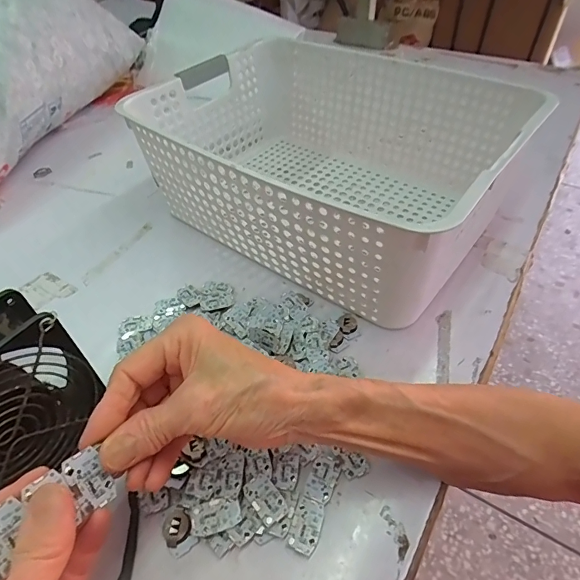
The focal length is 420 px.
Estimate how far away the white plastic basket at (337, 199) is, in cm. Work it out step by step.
Opposite edges: (124, 98), (460, 264)
Real span ~ 38.9 cm
Apparent span = sqrt((460 - 124)**2 + (264 - 98)**2) = 375 px
Distance = focal length * real span / apparent span = 420 * 38.9 / 375 = 43.6 cm
